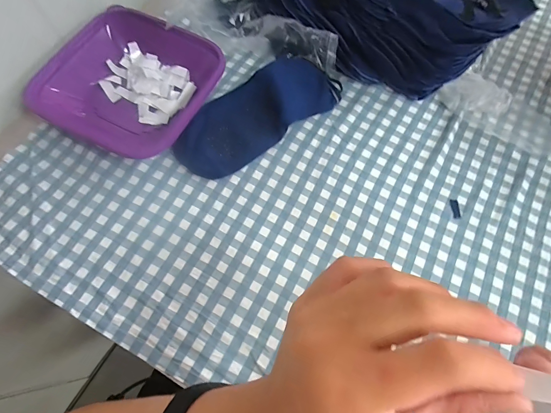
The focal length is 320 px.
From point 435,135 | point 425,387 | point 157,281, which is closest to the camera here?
point 425,387

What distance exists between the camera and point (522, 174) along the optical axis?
0.381 meters

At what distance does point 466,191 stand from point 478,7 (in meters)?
0.208

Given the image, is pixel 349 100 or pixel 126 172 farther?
pixel 349 100

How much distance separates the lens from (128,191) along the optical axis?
0.362 meters

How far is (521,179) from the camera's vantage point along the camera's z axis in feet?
1.243

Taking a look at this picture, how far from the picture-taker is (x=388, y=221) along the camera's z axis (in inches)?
14.04

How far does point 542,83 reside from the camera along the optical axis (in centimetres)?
43.2

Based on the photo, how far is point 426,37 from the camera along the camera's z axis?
14.23 inches

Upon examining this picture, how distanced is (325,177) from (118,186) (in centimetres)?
24.1

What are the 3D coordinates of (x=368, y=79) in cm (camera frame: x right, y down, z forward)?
(12.2, -16.8, 41.7)

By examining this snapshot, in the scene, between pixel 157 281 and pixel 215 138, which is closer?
pixel 157 281

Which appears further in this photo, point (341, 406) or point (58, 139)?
point (58, 139)

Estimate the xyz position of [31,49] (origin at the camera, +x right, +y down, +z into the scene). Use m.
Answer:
(-0.308, -0.199, 0.399)

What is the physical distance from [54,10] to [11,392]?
0.709m

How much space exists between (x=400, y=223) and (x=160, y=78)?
0.349 meters

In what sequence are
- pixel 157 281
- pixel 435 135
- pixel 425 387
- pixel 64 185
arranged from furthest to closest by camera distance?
1. pixel 435 135
2. pixel 64 185
3. pixel 157 281
4. pixel 425 387

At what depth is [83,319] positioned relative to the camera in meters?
0.309

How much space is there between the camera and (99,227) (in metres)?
0.346

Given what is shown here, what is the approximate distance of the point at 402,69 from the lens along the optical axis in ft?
1.286

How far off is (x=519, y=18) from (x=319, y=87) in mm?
212

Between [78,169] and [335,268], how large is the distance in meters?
0.337

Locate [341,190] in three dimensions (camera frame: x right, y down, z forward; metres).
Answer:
(0.077, -0.019, 0.370)
